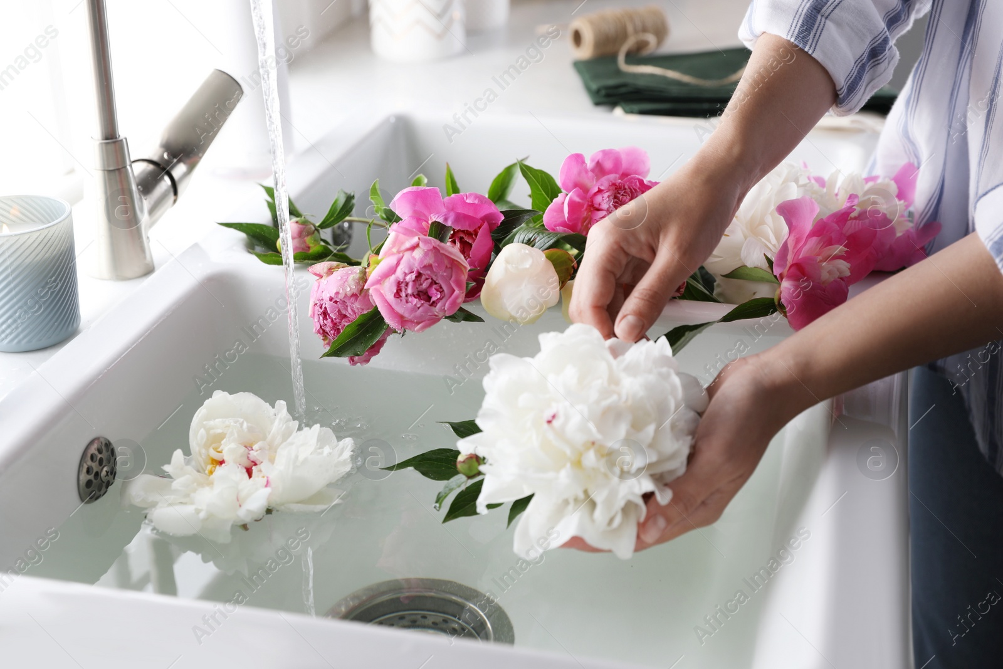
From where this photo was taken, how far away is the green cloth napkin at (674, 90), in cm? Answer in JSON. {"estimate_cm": 145.0}
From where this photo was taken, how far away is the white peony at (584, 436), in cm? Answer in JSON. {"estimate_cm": 67.1}
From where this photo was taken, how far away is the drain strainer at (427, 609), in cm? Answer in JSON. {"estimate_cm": 85.5}
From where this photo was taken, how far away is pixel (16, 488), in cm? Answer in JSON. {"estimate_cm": 79.5}
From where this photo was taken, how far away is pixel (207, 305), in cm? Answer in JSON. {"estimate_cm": 98.7}
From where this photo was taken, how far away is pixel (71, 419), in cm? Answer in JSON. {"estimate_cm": 83.5}
